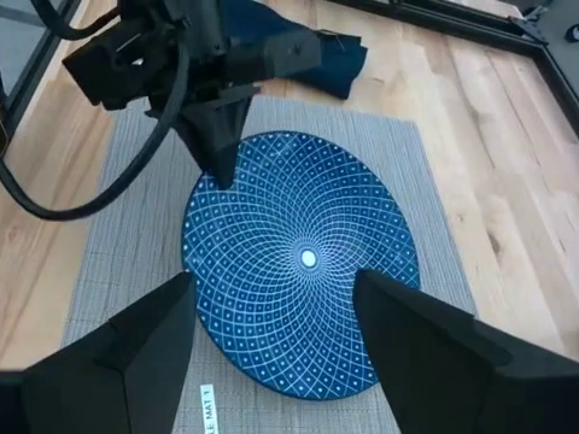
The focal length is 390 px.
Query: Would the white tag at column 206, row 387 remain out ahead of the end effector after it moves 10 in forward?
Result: No.
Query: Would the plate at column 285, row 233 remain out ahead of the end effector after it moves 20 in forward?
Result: No.
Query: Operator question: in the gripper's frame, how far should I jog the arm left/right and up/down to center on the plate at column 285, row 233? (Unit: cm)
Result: Right 3.3 cm; down 8.1 cm.
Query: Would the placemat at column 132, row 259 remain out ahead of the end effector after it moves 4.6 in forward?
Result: Yes.
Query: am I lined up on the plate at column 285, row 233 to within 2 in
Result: No.
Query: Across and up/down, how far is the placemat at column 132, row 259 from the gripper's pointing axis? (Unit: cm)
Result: Left 9.6 cm; down 8.8 cm.
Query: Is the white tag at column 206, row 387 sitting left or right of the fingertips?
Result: Left.
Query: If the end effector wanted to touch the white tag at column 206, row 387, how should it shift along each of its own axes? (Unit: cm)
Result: Left 3.2 cm; down 15.8 cm; forward 12.5 cm.
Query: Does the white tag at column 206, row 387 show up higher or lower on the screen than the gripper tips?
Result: Lower.
